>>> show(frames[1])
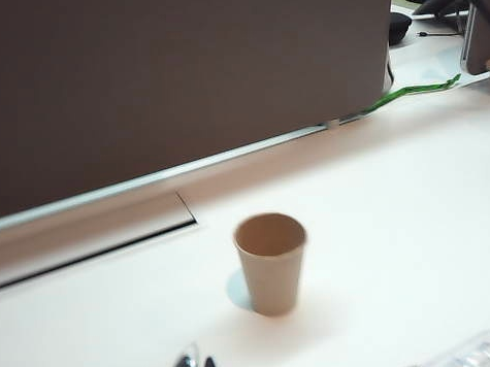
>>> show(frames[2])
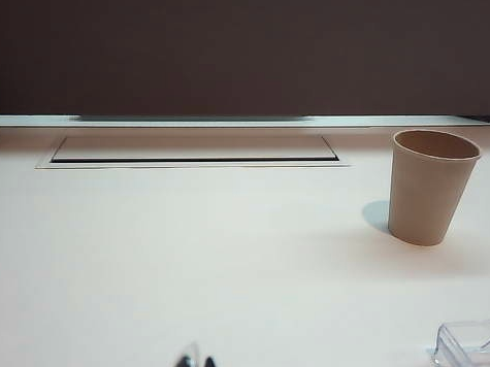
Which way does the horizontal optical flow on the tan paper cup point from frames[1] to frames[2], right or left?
right
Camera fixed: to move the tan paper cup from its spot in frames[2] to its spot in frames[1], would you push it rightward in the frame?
no
